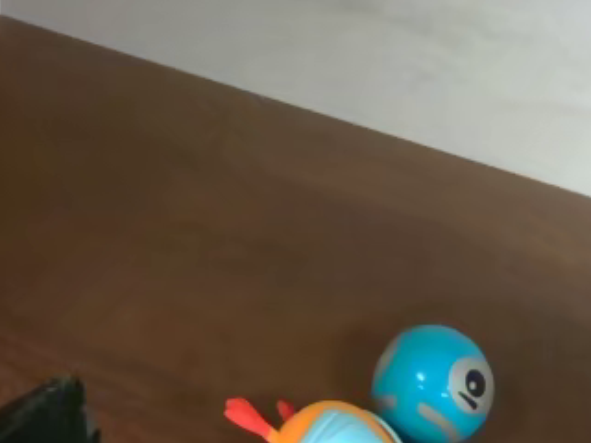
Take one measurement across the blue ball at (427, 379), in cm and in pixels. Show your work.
Physical size ≈ 5.5 cm
Edges: (391, 343), (477, 429)
Size in the image = √((477 − 391)² + (429 − 343)²) = 122 px
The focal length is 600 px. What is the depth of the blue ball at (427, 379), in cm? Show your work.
Depth = focal length × physical size / size in the image = 600 × 5.5 / 122 = 27.0 cm
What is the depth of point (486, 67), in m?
0.59
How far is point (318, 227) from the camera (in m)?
0.45
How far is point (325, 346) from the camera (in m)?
0.34
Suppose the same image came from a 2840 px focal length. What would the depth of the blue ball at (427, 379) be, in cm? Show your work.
Depth = focal length × physical size / size in the image = 2840 × 5.5 / 122 = 128.0 cm
